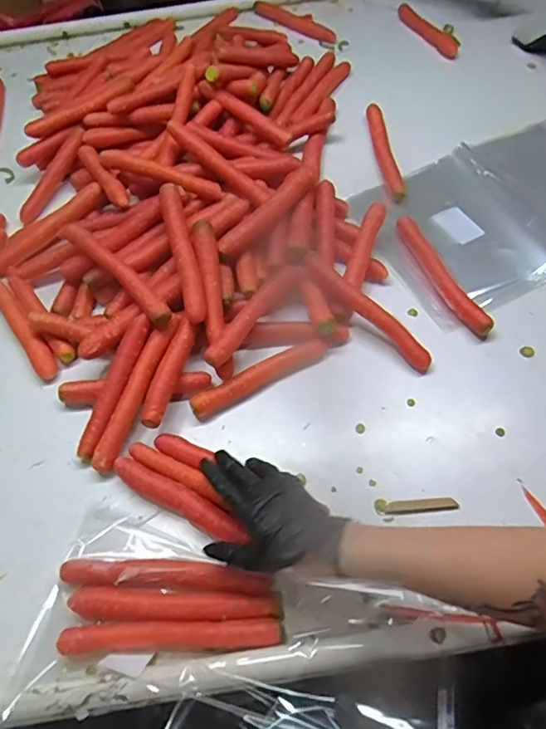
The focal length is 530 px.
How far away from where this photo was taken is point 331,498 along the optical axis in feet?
1.823

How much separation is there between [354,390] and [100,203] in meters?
0.464

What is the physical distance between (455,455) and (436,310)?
19.4cm

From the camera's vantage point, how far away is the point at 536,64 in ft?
3.137

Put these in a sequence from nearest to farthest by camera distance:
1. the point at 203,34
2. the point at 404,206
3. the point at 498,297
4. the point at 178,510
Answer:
the point at 178,510 < the point at 498,297 < the point at 404,206 < the point at 203,34

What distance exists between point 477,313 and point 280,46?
0.636 m

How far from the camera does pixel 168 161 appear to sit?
764mm

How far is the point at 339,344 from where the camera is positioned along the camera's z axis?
63.9cm

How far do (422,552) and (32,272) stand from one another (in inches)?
23.84

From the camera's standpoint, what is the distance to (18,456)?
0.603 m

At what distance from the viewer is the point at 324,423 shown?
1.959 ft

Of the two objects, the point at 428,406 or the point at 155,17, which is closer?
the point at 428,406

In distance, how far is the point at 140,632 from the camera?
1.571 ft

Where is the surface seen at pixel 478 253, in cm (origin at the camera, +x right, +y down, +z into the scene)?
(27.6, -14.9, 71.6)

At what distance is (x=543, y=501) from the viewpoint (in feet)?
1.765

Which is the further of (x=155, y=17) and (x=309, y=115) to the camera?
(x=155, y=17)

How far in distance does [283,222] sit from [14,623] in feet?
1.758

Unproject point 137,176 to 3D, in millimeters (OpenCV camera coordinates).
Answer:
(-194, -269, 764)

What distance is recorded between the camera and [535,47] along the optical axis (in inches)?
37.93

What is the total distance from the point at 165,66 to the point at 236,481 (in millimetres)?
775

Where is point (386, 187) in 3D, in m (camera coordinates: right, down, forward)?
(0.169, -0.264, 0.794)

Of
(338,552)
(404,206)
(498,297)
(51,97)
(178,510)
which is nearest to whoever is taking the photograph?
(338,552)

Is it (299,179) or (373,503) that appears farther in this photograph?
(299,179)
